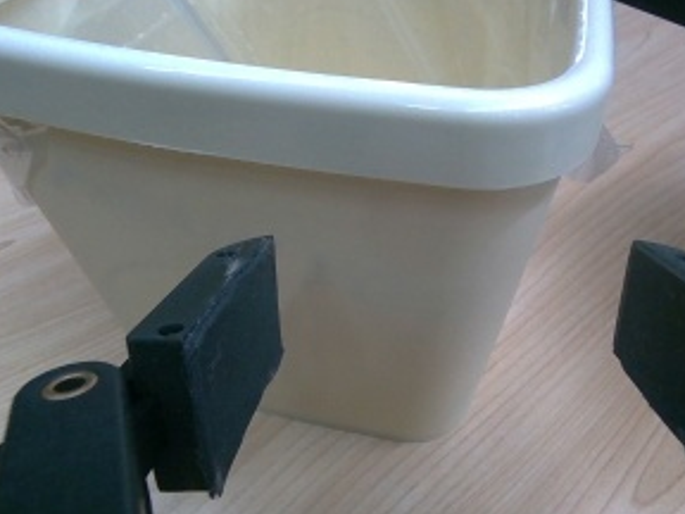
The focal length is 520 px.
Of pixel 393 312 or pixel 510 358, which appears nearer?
pixel 393 312

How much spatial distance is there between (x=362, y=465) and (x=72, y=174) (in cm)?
13.6

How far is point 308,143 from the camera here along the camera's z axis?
0.100 meters

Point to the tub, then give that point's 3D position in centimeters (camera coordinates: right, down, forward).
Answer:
(350, 124), at (0.2, -2.4, 9.6)

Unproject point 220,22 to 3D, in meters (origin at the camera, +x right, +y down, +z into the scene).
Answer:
(-0.053, -0.103, 0.234)

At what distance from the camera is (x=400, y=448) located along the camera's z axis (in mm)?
197

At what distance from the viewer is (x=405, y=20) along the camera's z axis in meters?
0.227

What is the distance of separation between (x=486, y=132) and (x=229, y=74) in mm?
49

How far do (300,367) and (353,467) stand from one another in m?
0.050

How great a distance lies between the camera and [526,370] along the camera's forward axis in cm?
21.7

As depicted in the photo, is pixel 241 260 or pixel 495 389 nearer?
pixel 241 260

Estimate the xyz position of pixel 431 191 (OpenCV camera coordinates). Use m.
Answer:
(0.019, -0.014, 0.107)

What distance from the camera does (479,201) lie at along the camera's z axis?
10.7 cm

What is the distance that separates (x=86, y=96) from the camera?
108mm

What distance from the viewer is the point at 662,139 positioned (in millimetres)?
333

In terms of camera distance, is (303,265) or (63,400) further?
(303,265)

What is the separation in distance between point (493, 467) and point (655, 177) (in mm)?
224

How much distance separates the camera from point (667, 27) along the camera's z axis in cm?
45.8
